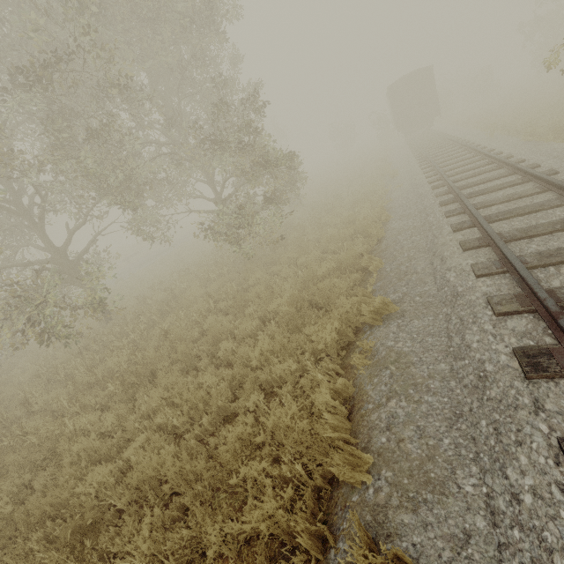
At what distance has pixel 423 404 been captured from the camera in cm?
309

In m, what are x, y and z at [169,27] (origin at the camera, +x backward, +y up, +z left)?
(-8.49, 7.66, 3.38)

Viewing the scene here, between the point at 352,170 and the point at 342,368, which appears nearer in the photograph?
the point at 342,368

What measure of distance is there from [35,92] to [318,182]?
21609 mm

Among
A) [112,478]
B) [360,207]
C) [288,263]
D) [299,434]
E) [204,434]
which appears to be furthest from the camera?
[360,207]

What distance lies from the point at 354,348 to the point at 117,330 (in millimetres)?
8742

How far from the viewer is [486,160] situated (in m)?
10.1

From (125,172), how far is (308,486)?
10.9m

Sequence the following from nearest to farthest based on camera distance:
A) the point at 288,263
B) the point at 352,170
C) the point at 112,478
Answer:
the point at 112,478, the point at 288,263, the point at 352,170

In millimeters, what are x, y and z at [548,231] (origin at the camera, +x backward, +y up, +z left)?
(-4676, 840, -4420)

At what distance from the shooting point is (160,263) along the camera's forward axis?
67.1ft

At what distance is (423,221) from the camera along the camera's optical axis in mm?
7668

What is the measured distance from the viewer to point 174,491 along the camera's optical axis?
3.69 m

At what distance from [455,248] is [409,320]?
2149 millimetres

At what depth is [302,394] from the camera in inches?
172

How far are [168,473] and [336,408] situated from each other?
229cm

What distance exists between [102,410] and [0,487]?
2.07m

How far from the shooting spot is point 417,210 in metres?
8.80

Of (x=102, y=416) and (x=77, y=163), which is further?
(x=77, y=163)

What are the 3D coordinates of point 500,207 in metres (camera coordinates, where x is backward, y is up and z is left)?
(-6.30, 1.66, -4.89)

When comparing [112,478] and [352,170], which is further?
[352,170]

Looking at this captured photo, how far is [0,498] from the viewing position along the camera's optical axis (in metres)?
4.63

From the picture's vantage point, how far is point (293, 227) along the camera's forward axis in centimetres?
1455
